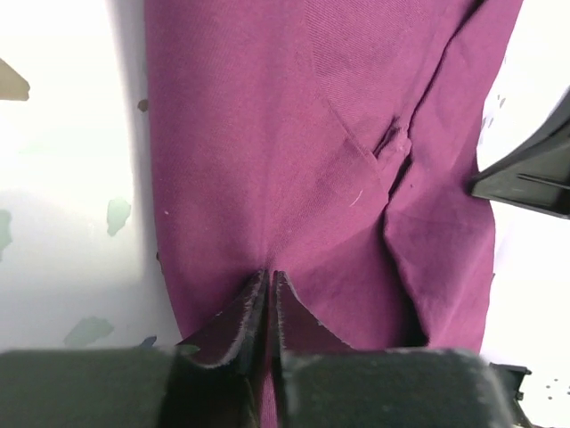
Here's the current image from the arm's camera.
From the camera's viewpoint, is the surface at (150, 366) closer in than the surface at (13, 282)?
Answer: yes
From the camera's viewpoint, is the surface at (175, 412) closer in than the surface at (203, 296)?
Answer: yes
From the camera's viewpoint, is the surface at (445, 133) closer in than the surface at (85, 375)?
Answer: no
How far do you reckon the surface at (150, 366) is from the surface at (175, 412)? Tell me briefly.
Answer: Approximately 0.2 in.
